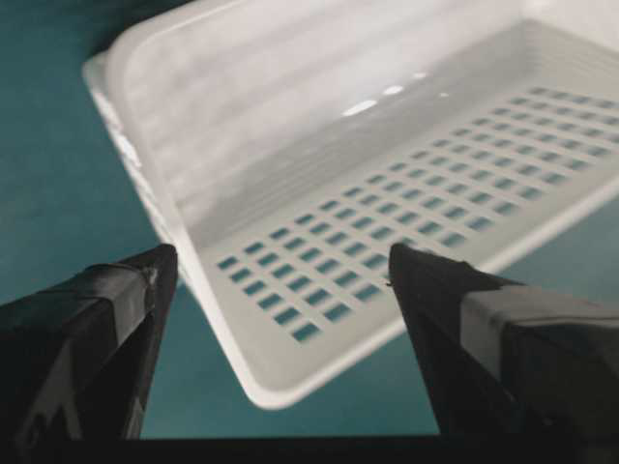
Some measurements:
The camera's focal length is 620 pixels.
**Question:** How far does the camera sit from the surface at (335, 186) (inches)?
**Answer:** About 13.5 inches from the camera.

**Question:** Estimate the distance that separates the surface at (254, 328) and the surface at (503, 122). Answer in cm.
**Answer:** Roughly 19.4 centimetres.

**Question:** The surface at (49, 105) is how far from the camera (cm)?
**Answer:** Its depth is about 27.1 centimetres.

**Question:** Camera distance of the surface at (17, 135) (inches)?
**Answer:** About 10.6 inches.

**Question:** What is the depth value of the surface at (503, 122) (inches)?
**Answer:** Approximately 13.9 inches.

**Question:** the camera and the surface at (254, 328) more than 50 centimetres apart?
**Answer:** no

